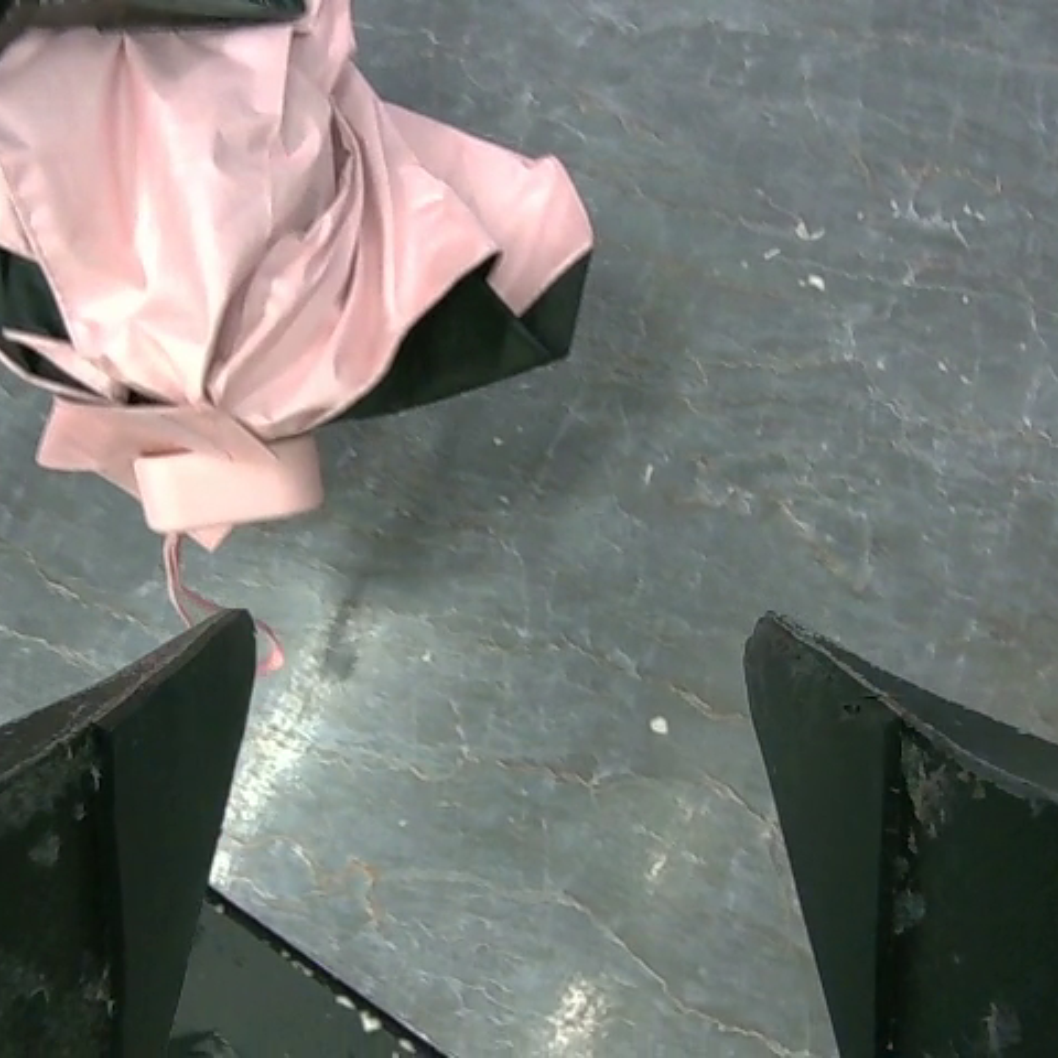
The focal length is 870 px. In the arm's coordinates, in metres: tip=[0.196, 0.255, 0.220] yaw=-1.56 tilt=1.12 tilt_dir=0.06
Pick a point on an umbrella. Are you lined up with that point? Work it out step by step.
Umbrella: pixel (228, 243)
Going straight down, the gripper lands at: (551, 694)
Error right in the image ≈ -0.071 m
Error up in the image ≈ 0.103 m
Image right, in the arm's axes = (cos(yaw), sin(yaw)) = (cos(-1.56), sin(-1.56)) = (0.011, -1.000)
Image up, in the arm's axes = (-sin(yaw), cos(yaw)) = (1.000, 0.011)
Move = error right × image right + error up × image up = -0.071 × (0.011, -1.000) + 0.103 × (1.000, 0.011) = (0.102, 0.072) m
Goal = tip + move = (0.196, 0.255) + (0.102, 0.072) = (0.298, 0.327) m
Length of the move = √(0.102² + 0.072²) = 0.125 m
Lined up (within 0.02 m)? 0.125 ≥ 0.02, so no
